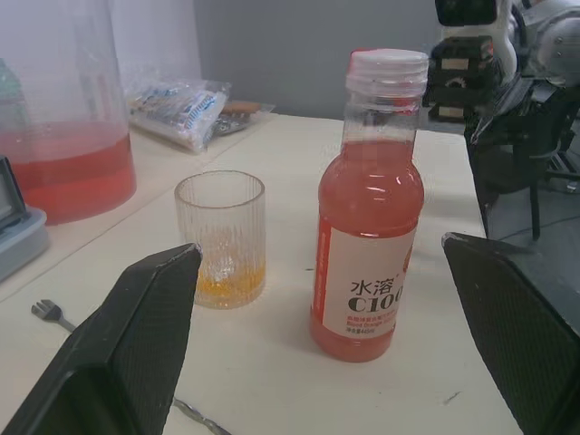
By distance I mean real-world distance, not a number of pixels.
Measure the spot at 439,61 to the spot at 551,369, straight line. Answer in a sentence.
The straight-line distance between the spot at 439,61 and the spot at 551,369 is 27.6 cm.
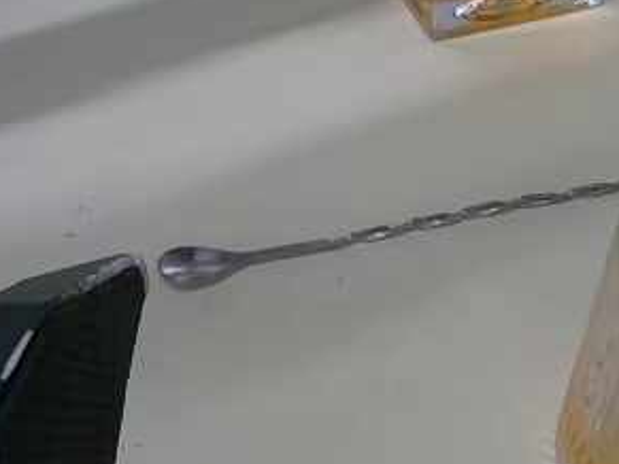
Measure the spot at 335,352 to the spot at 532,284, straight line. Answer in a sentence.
The straight-line distance between the spot at 335,352 and the spot at 532,284 is 7.3 cm.
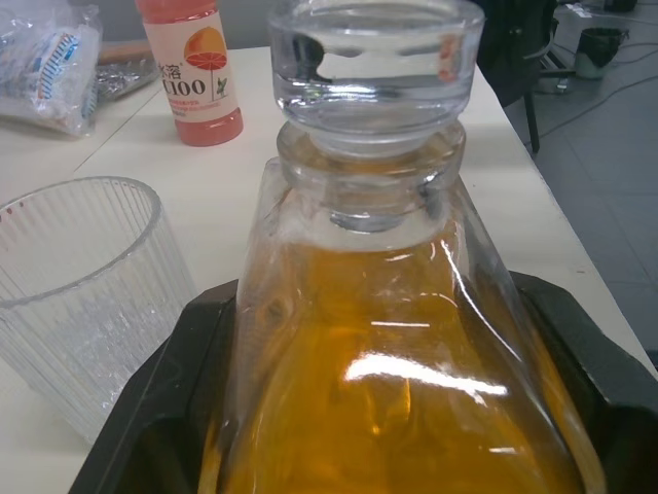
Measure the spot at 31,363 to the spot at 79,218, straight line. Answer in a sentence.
The straight-line distance between the spot at 31,363 and the spot at 79,218 is 5.9 cm.
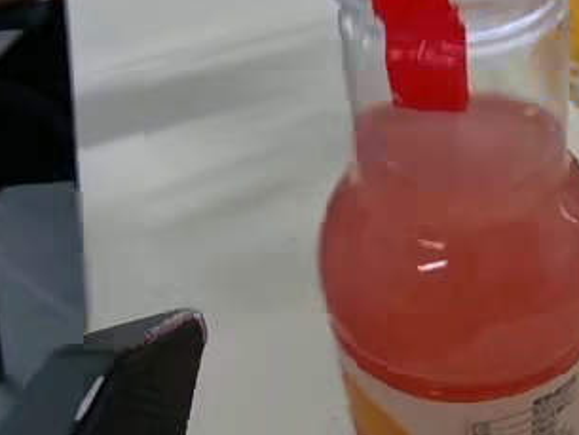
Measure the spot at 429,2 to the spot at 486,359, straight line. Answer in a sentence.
The straight-line distance between the spot at 429,2 and the spot at 486,359 is 6.3 cm.
